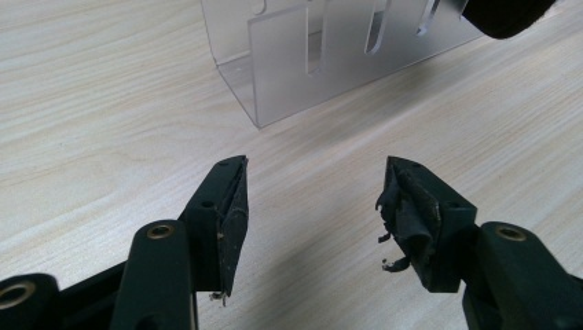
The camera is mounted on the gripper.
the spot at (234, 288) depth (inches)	5
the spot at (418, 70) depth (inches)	8
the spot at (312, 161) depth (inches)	6
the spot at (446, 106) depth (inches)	7
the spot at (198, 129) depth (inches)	7
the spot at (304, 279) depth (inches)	5
